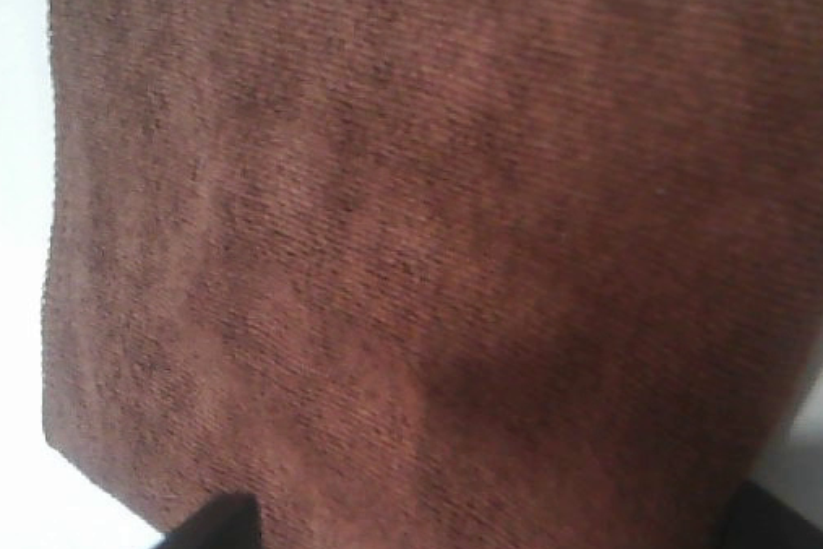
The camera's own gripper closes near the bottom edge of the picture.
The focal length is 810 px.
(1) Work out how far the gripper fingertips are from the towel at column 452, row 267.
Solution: The fingertips are 4.4 cm from the towel.
